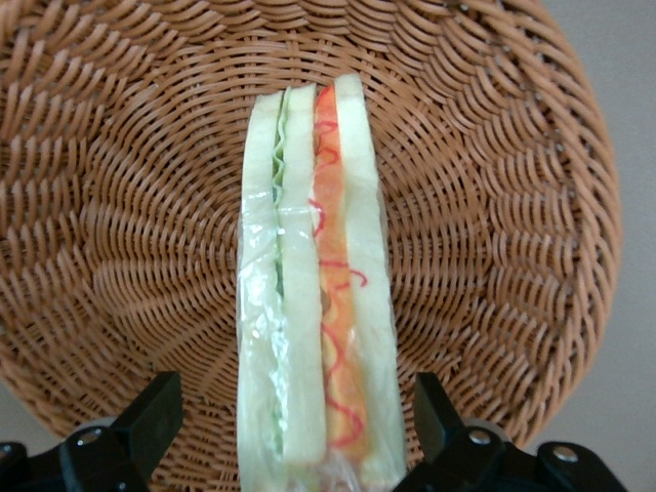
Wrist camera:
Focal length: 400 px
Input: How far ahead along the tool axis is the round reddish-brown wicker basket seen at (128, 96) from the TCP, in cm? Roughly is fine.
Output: 4 centimeters
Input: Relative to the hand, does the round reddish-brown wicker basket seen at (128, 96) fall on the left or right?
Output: left
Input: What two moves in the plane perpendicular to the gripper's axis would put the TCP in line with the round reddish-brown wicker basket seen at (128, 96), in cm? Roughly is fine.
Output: left: 8 centimeters; up: 12 centimeters
